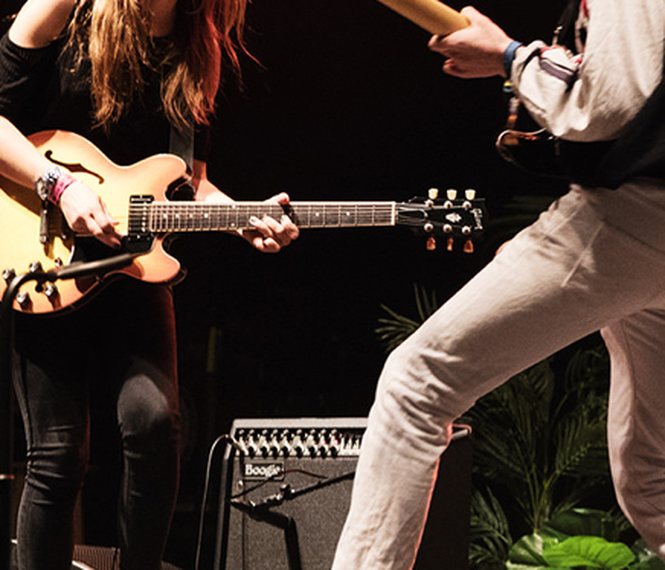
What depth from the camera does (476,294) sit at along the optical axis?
2.61m

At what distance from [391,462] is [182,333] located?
3.25m

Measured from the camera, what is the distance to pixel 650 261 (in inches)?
101

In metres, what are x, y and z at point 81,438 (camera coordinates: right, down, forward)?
(-0.60, 0.37, 3.49)

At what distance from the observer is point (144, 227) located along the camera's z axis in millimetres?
3627

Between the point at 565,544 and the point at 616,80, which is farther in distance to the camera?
the point at 565,544

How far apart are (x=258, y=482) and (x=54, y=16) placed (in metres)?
1.35

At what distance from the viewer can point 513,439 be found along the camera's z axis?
228 inches

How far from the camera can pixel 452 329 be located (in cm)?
260

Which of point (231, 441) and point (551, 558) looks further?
point (551, 558)

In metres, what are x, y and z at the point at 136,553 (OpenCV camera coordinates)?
(-0.47, 0.64, 3.47)

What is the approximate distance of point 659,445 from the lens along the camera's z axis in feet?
9.29

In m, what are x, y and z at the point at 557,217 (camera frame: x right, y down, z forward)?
(0.41, -0.12, 2.62)

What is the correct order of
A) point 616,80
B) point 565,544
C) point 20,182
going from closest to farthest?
point 616,80 < point 20,182 < point 565,544

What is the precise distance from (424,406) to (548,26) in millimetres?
4155

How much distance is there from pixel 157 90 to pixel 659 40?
1.58 metres

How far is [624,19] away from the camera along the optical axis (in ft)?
8.23

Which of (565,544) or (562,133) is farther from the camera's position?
(565,544)

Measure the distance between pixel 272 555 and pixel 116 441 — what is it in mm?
1698

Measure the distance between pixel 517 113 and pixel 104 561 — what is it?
214 cm

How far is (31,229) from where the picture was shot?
12.0 ft

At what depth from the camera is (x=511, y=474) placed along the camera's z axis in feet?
19.0

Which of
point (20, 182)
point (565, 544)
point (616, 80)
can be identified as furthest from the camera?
point (565, 544)
